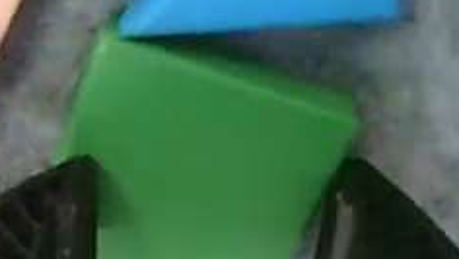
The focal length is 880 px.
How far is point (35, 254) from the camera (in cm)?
10.3
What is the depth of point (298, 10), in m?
0.11
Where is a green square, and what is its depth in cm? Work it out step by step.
Pixel: (218, 150)
Opposite edges: (66, 130), (312, 212)
Apparent span = sqrt((312 - 66)**2 + (212 - 130)**2) = 259 px
Real span ~ 3.5 cm
Distance = focal length * real span / apparent span = 880 * 3.5 / 259 = 11.9 cm
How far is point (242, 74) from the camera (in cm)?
11.5
